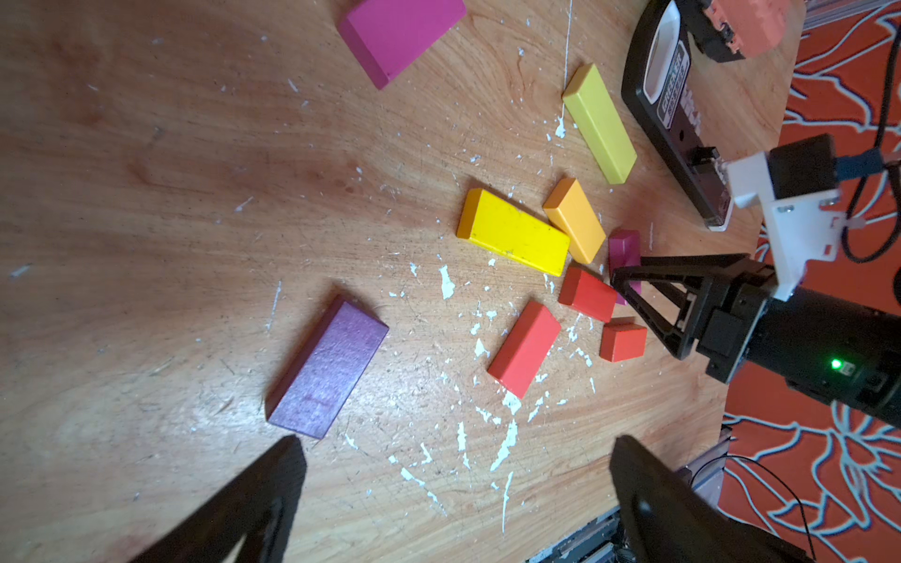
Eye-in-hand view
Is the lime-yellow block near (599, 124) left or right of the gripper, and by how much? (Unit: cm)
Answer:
right: 10.8 cm
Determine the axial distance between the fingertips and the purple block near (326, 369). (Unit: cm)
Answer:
5.0 cm
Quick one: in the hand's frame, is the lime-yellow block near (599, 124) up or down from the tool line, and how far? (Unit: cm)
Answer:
up: 7.4 cm
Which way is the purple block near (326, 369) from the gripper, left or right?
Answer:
left
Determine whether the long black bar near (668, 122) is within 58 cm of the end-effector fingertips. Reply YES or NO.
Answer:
YES
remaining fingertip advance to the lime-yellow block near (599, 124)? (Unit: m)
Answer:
0.196 m
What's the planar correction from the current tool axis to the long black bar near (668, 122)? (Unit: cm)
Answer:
right: 19.7 cm, then up: 7.2 cm
